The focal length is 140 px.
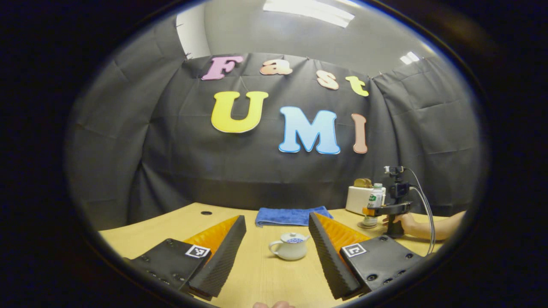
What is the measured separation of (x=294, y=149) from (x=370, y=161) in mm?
600

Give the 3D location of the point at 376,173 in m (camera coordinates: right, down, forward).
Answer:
(0.776, 0.134, 0.819)

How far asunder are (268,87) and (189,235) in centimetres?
107.9

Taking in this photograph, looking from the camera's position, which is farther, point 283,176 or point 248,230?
point 283,176

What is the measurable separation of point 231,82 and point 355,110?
3.347 ft

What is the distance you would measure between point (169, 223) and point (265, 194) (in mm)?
541

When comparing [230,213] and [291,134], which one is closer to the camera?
[230,213]

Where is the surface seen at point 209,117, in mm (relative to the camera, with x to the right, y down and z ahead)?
(-415, -295, 773)

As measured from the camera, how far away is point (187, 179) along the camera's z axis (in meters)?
0.708

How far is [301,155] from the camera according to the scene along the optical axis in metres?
0.794

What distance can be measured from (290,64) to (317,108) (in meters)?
0.606

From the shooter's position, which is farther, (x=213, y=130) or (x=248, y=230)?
(x=213, y=130)

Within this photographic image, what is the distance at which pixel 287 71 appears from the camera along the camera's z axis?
95.5 centimetres

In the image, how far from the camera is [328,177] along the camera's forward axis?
78.6cm

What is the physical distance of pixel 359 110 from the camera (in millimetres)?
917

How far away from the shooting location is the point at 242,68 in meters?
0.921

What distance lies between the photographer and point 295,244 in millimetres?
282

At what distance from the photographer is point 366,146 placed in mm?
857

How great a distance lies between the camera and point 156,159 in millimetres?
654

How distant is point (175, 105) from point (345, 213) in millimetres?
1402

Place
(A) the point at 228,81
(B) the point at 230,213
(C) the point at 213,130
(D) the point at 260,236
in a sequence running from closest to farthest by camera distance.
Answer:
1. (D) the point at 260,236
2. (B) the point at 230,213
3. (C) the point at 213,130
4. (A) the point at 228,81

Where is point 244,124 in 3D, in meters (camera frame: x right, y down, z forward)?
(-0.182, -0.229, 0.794)

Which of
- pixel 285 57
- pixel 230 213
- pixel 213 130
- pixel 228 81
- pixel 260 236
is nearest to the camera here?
pixel 260 236
